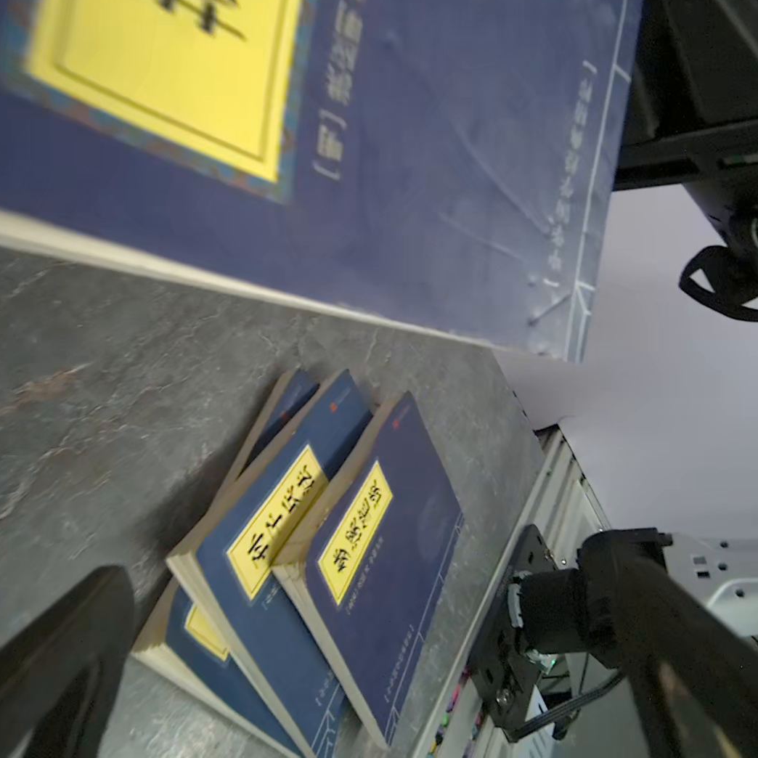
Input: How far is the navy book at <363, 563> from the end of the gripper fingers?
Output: 240 millimeters
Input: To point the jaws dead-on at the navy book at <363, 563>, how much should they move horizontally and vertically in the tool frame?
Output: right: 2 millimeters; down: 185 millimeters
